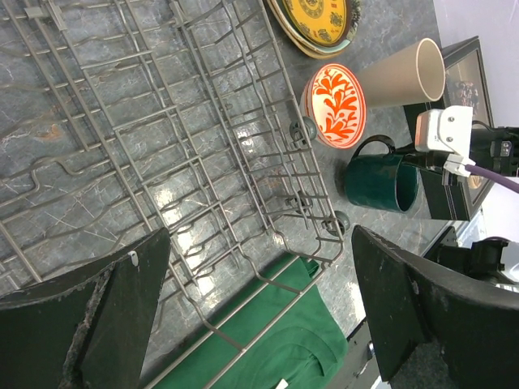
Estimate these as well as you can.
1. How far should you strafe to line up with the yellow-and-dark patterned plate @ <321, 20> (millimeters)?
86 mm right
2. Quick one: fingertip distance to the tall beige cup @ <409, 77> (millimeters)?
391 mm
3. Is 200 mm more than the distance from the fingertips to the small red-and-white bowl @ <332, 99>? True or false?
False
